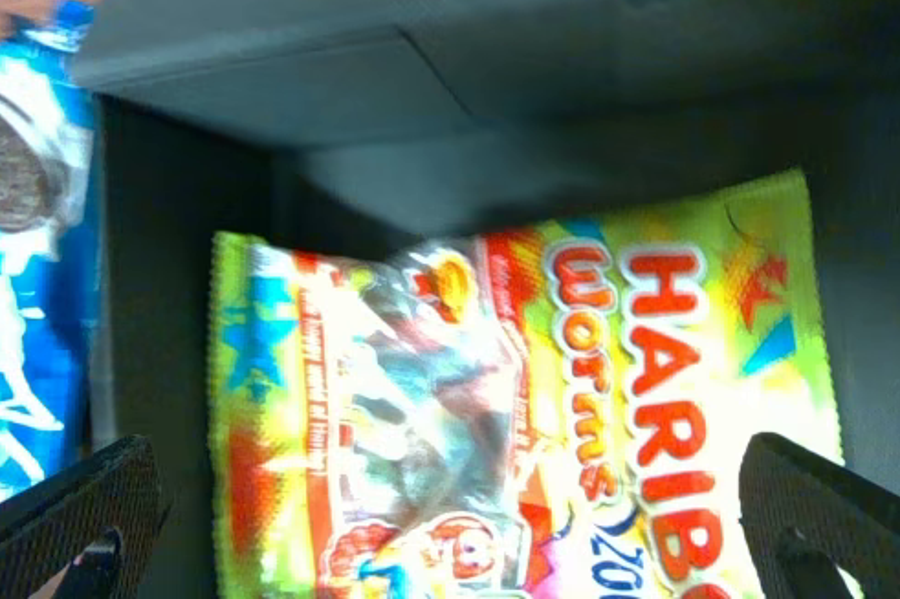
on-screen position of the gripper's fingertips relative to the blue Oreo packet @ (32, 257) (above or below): Below.
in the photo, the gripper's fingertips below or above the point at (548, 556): Above.
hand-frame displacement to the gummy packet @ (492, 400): Right by 1.4 cm, then down by 3.0 cm, then forward by 6.2 cm.
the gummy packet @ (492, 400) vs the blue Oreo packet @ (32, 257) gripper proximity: The gummy packet.
